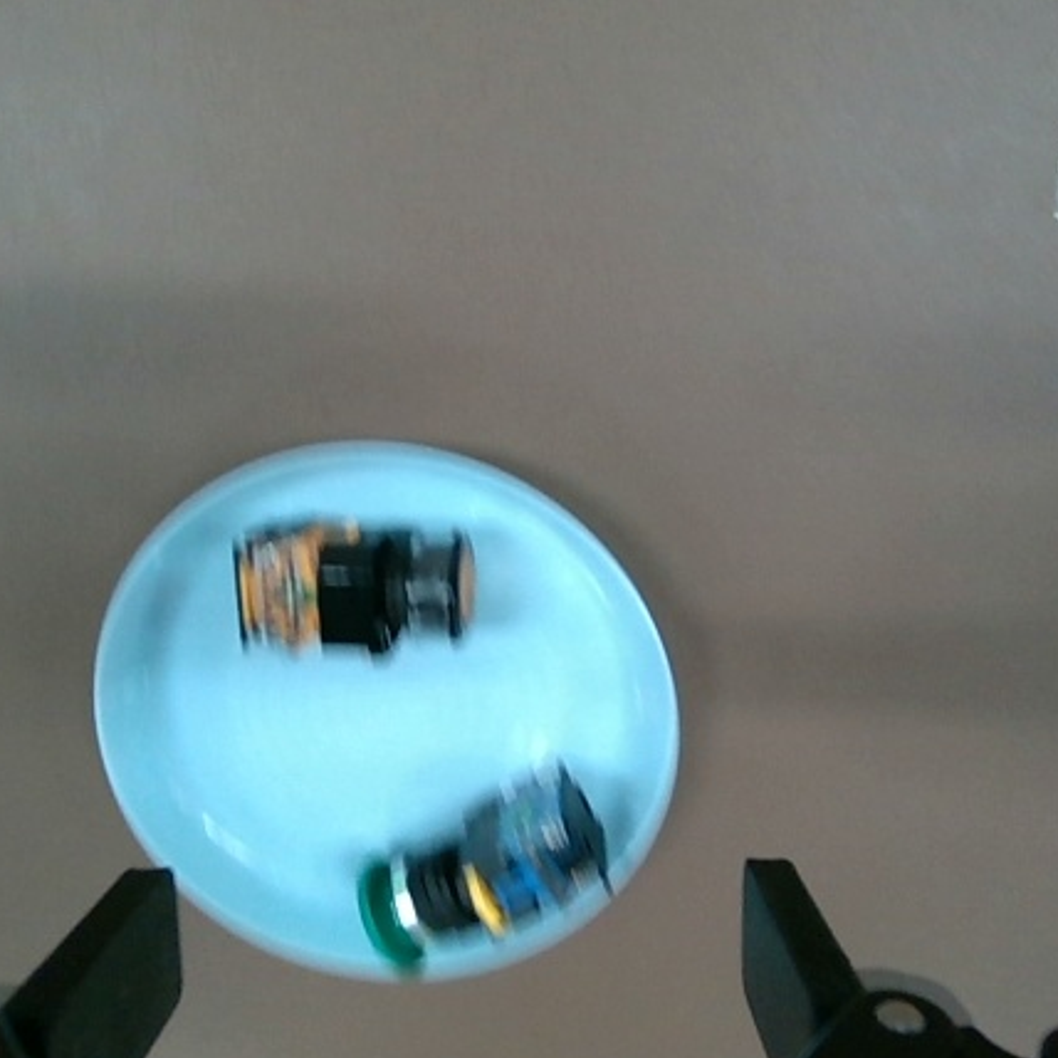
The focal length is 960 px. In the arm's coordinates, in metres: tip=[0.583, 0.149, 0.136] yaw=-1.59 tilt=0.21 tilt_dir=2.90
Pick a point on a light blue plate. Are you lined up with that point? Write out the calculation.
Light blue plate: pixel (268, 770)
Going straight down, the gripper lands at: (513, 587)
Gap right in the image: about -0.086 m
Gap up in the image: about -0.065 m
Image right, in the arm's axes = (cos(yaw), sin(yaw)) = (cos(-1.59), sin(-1.59)) = (-0.019, -1.000)
Image up, in the arm's axes = (-sin(yaw), cos(yaw)) = (1.000, -0.019)
Move = gap right * image right + gap up * image up = -0.086 * (-0.019, -1.000) + (-0.065) * (1.000, -0.019) = (-0.063, 0.087) m
New position = tip + move = (0.583, 0.149) + (-0.063, 0.087) = (0.520, 0.236) m
Length of the move = sqrt((-0.063)^2 + 0.087^2) = 0.107 m
Lined up (within 0.02 m)? 0.107 >= 0.02, so no
